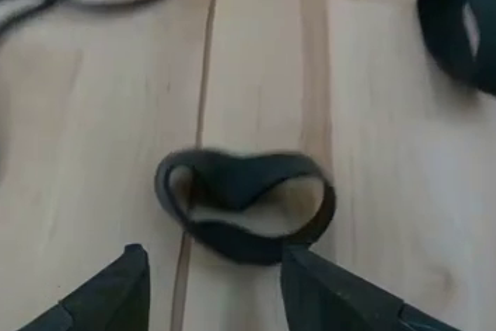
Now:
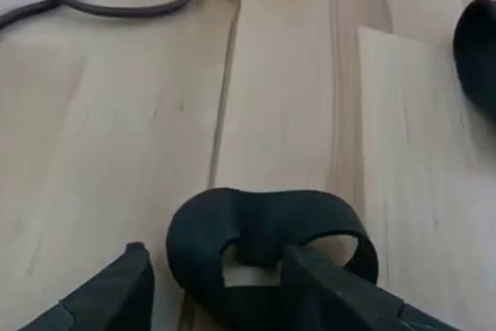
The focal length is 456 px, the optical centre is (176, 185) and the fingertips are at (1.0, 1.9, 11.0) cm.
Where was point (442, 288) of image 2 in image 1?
[400, 229]
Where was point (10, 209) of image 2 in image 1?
[30, 187]
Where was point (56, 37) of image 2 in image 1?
[54, 32]
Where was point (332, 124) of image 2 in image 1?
[303, 87]
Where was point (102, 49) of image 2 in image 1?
[96, 40]
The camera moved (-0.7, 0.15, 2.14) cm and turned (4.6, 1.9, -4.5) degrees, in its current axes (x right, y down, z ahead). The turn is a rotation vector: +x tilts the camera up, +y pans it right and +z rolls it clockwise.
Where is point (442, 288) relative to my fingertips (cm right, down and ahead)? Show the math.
Match in image 1: (400, 229)
Lens distortion: small
Corrected for the turn = (400, 229) rotated by (-4.6, -1.9, 4.5) degrees = (379, 282)
Parallax in x = 379 - 442 = -63 px
Pixels from centre = 379 - 176 = 203 px
Depth = (focal length · move right - pixels from centre · move ahead) / parallax = (456 · (-0.7) - 203 · 2.14) / (-63) = (-319.2 - 434.42) / (-63) = -753.62 / (-63) = 12.0 cm
Right of the camera = (x - centre x) · depth / focal length = (442 - 176) · 12.0 / 456 = 7.0 cm
Down from the camera = (y - centre y) · depth / focal length = (288 - 185) · 12.0 / 456 = 2.7 cm
From the fingertips = (right, down, depth) - fingertips = (7.0, 2.7, 12.0) - (1.0, 1.9, 11.0) = (6.0, 0.8, 1.0) cm
Would closing now pinch that exact spot? no
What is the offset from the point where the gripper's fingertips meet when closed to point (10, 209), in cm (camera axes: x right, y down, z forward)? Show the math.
Match in image 1: (30, 187)
Lens distortion: small
Corrected for the turn = (30, 187) rotated by (-4.6, -1.9, 4.5) degrees = (12, 212)
Parallax in y = 212 - 209 = 3 px, too small to triangulate
Depth ≈ 11.2 cm
Right of the camera = (x - centre x) · depth / focal length = (10 - 176) · 11.2 / 456 = -4.1 cm
Down from the camera = (y - centre y) · depth / focal length = (209 - 185) · 11.2 / 456 = 0.6 cm
From the fingertips = (right, down, depth) - fingertips = (-4.1, 0.6, 11.2) - (1.0, 1.9, 11.0) = (-5.1, -1.3, 0.2) cm
Would closing now pinch that exact spot? no
